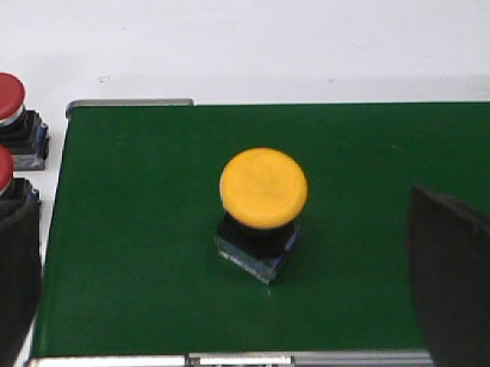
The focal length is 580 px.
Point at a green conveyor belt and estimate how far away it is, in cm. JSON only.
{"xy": [140, 282], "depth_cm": 30.2}
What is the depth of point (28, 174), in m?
0.41
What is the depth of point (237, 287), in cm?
30.0
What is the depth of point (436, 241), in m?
0.10
